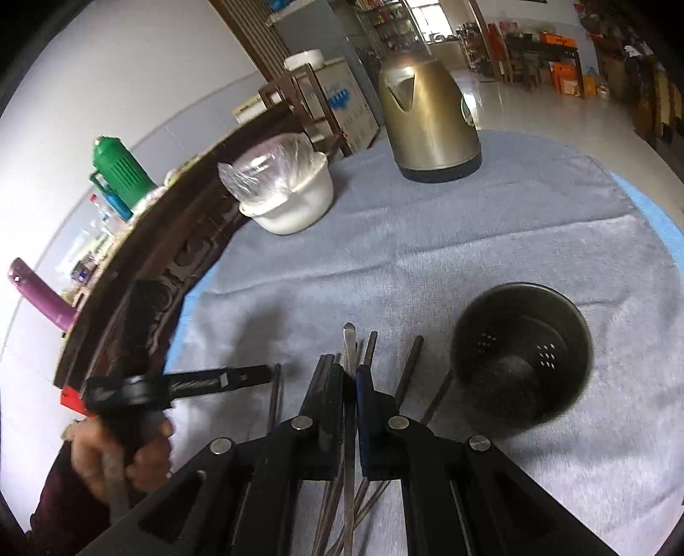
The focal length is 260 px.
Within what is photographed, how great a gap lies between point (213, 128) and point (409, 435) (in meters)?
2.056

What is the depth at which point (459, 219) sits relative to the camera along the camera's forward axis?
311 mm

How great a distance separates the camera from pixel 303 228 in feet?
1.456

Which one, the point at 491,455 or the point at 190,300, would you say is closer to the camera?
the point at 491,455

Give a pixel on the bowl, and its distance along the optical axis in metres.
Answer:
(290, 200), 0.382 metres

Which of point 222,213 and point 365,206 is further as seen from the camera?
point 222,213

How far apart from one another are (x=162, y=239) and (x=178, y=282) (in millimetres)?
101

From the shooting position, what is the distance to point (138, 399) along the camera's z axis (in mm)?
126

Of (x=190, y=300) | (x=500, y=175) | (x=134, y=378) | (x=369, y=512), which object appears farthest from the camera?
(x=190, y=300)

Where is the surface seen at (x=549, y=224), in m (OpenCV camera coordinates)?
(0.252, -0.096, 0.243)

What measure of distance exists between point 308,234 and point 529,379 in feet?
1.260

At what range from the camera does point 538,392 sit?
16.2 centimetres

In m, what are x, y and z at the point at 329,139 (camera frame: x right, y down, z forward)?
(-0.094, -0.918, 1.279)

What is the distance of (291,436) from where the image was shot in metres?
0.072

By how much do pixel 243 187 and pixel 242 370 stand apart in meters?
0.297

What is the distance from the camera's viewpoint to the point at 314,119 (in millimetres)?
1251

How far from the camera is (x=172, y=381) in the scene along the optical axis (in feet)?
0.476

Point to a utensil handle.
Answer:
(350, 346)

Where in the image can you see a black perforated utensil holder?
[523, 351]

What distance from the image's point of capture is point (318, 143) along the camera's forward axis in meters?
1.302
